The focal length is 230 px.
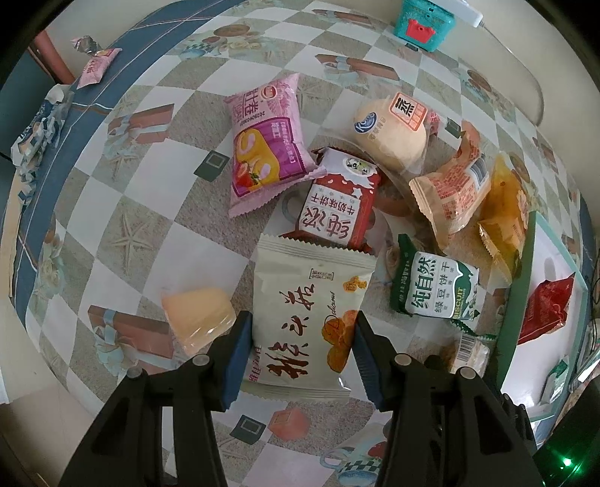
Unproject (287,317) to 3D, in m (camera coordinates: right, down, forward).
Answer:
(-0.005, 0.029, 0.106)

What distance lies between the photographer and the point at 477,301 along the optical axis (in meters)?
0.155

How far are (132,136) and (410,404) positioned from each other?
0.274 meters

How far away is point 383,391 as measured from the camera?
65mm

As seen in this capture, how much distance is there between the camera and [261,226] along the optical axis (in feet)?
0.502

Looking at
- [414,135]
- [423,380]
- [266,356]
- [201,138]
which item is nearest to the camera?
[423,380]

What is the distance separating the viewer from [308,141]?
16.3cm

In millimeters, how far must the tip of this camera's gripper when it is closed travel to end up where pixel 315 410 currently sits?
76

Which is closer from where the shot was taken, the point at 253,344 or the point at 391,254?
the point at 253,344

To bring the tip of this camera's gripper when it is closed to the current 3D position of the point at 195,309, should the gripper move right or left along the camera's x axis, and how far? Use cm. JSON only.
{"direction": "left", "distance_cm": 5.7}

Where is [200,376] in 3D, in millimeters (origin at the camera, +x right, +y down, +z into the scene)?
(-34, 41, 67)

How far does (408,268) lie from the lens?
13.7cm

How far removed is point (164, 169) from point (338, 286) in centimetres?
16.0

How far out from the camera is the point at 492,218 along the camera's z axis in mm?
143

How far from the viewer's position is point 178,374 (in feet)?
0.216

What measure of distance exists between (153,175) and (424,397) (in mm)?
218

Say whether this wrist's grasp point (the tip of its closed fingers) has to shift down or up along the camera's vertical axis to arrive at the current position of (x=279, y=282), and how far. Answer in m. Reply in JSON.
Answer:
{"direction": "up", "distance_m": 0.023}

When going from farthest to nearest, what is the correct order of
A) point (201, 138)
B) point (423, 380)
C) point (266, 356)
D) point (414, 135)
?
point (201, 138), point (414, 135), point (266, 356), point (423, 380)

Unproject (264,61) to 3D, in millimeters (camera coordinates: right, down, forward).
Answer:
(-36, -206, 174)

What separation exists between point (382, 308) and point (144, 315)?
0.572ft

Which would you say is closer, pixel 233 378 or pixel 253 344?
pixel 233 378

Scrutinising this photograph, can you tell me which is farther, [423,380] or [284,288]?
[284,288]

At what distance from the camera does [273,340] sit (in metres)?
0.104

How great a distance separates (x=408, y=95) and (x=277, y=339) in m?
0.254

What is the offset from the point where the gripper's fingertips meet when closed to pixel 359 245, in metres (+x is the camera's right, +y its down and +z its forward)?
(0.036, -0.042, 0.001)

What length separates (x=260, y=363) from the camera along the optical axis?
103mm

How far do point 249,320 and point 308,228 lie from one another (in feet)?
0.195
